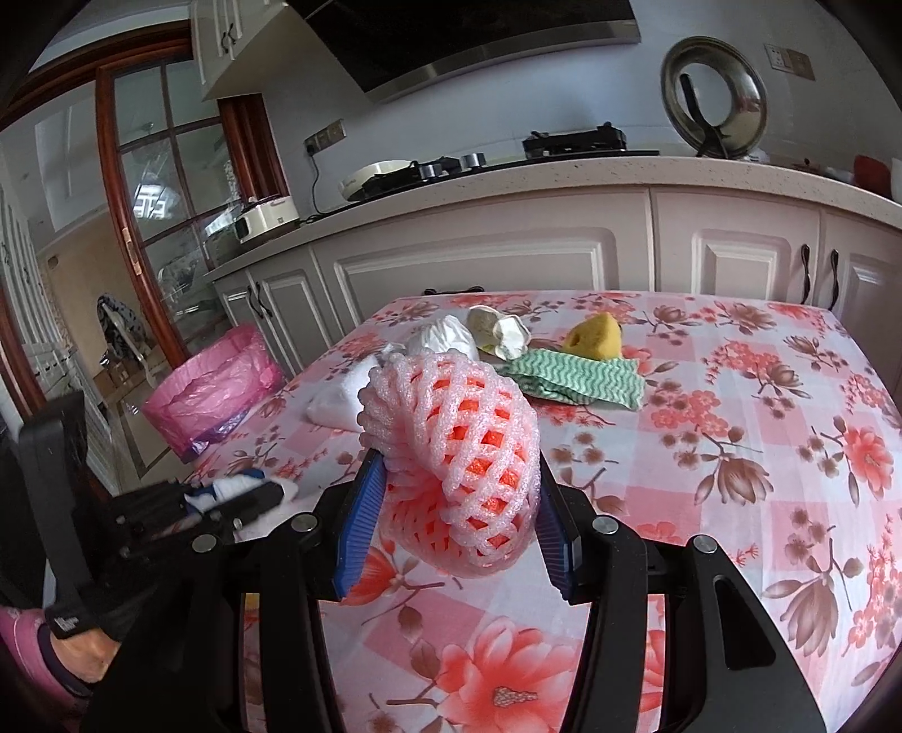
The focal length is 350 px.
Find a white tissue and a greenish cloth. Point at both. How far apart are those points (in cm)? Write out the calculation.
White tissue: at (499, 334), depth ~ 36.8 cm
Greenish cloth: at (549, 375), depth ~ 28.4 cm
Offset across the image ~ 5.3 cm
Depth offset = 36.8 - 28.4 = 8.4 cm
Straight-line distance = sqrt(offset across the image**2 + depth offset**2) = sqrt(5.3**2 + 8.4**2) = 9.9 cm
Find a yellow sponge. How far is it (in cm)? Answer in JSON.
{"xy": [596, 337], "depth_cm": 29.4}
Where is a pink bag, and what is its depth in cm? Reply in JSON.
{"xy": [211, 393], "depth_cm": 37.9}
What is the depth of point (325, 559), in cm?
6.6
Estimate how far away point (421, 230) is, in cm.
60.3
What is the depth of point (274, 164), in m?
1.324
